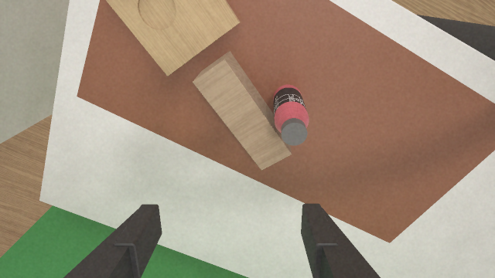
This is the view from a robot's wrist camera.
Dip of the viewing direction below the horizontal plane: 62°
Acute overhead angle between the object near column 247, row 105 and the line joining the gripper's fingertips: 56°
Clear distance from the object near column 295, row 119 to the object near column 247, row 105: 1.0 centimetres
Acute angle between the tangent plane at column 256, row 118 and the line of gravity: 90°
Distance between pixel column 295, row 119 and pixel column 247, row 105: 8.2 centimetres
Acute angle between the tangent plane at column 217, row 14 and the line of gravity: 90°
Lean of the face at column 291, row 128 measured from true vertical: 89°
